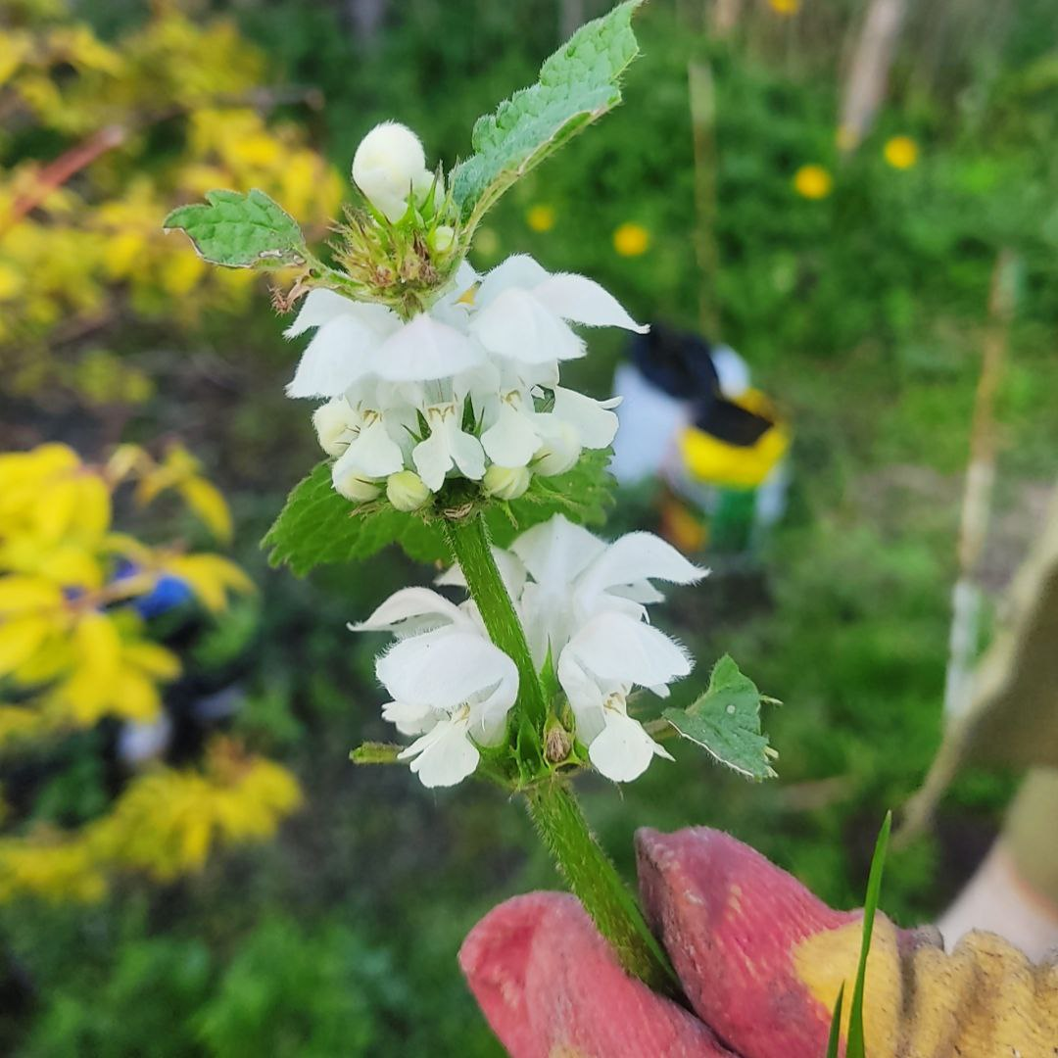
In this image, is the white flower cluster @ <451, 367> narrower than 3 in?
Yep
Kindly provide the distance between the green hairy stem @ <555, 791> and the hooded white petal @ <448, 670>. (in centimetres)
I get 2.4 cm.
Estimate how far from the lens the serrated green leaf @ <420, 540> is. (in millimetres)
That's 200 mm.
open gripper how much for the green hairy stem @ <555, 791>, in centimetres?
roughly 0.5 cm
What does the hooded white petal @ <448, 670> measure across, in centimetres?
That'd be about 1.0 cm.
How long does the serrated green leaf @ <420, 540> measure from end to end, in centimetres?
close to 4.8 cm
